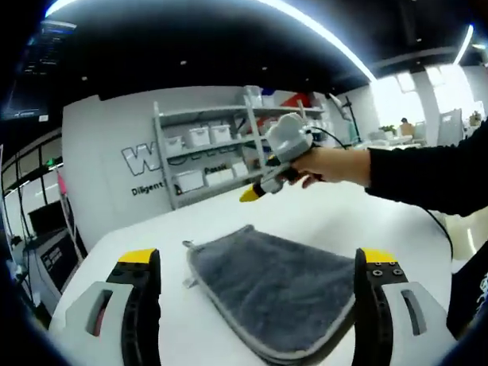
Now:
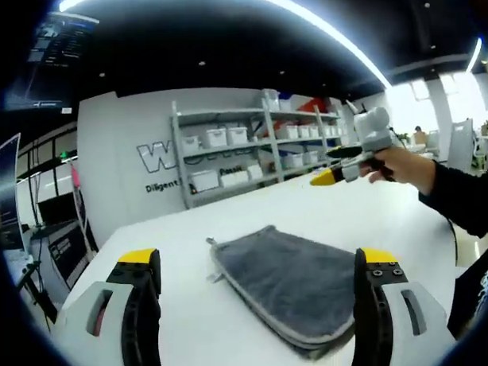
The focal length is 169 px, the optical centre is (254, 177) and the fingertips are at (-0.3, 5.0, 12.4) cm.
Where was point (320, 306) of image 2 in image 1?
[295, 316]
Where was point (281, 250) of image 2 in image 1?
[258, 252]
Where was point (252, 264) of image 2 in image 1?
[226, 268]
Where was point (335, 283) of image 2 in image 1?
[314, 288]
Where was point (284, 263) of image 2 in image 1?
[259, 267]
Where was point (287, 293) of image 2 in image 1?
[260, 301]
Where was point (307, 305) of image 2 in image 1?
[281, 315]
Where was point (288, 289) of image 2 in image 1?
[262, 296]
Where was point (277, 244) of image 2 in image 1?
[254, 245]
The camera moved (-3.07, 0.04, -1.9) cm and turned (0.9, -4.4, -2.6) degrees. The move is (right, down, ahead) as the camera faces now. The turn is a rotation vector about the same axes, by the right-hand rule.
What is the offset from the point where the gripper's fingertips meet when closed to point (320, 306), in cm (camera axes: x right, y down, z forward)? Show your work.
Same point in image 1: (295, 316)
Lens distortion: large, but it has little effect on this depth
Without the rotation = (295, 316) rotated by (-0.9, 4.4, 2.6) degrees = (303, 326)
Disparity in y = 326 - 306 = 20 px
Pixels from centre = 326 - 177 = 149 px
Depth = (focal length · move down - pixels from centre · move ahead) / disparity = (169 · 0.04 - 149 · (-1.9)) / 20 = (6.76 - (-283.1)) / 20 = 289.86 / 20 = 14.5 cm
Right of the camera ≈ 7.9 cm
Down from the camera ≈ 15.4 cm
From the fingertips = (right, down, depth) - fingertips = (7.9, 15.4, 14.5) - (-0.3, 5.0, 12.4) = (8.2, 10.4, 2.1) cm
Between the fingers? no
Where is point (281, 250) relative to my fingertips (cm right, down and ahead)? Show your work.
Same point in image 1: (258, 252)
Lens distortion: too large to triangulate
Depth by eye ≈ 30.0 cm
Right of the camera ≈ 5.2 cm
Down from the camera ≈ 14.0 cm
From the fingertips = (right, down, depth) - fingertips = (5.2, 14.0, 30.0) - (-0.3, 5.0, 12.4) = (5.5, 9.0, 17.6) cm
Between the fingers? no
